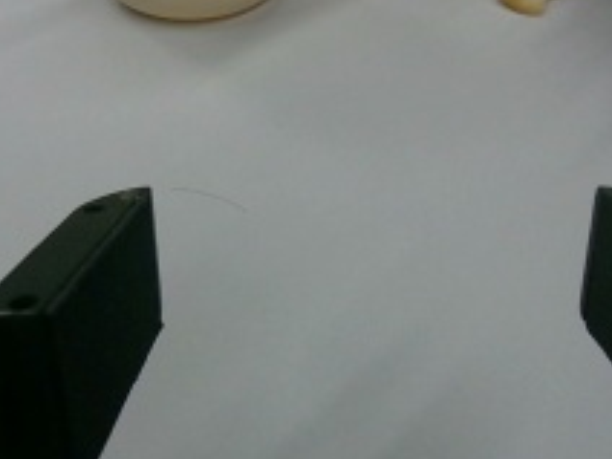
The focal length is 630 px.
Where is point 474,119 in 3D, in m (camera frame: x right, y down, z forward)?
(0.072, -0.047, 0.263)

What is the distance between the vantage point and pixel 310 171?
241mm

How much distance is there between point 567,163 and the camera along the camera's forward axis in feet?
0.807

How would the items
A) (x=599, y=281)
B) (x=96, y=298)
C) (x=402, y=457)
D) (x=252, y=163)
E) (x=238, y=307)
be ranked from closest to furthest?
1. (x=96, y=298)
2. (x=599, y=281)
3. (x=402, y=457)
4. (x=238, y=307)
5. (x=252, y=163)

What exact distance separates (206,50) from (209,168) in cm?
8.1

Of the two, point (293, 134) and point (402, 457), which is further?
point (293, 134)

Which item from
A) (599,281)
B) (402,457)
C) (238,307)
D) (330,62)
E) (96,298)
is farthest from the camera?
(330,62)

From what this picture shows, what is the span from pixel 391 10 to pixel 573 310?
7.43 inches

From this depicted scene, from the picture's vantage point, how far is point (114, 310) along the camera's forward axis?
0.083m

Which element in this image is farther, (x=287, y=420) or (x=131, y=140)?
(x=131, y=140)

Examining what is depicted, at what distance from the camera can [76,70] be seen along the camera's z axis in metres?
0.282

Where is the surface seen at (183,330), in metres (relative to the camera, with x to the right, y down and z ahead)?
(-0.037, 0.031, 0.196)

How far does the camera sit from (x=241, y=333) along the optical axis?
0.641ft

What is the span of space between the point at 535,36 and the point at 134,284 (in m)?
0.278

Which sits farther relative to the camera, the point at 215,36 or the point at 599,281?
the point at 215,36

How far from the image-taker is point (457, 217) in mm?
227

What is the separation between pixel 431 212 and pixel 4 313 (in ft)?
0.590

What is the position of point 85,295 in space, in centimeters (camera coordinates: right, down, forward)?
(-2.6, 0.8, 7.5)

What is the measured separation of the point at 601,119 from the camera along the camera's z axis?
26.4 cm

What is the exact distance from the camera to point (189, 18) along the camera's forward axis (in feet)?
0.994

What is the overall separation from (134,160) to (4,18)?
0.431 ft

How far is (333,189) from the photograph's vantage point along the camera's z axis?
23.5cm

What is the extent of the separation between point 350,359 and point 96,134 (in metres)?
0.141
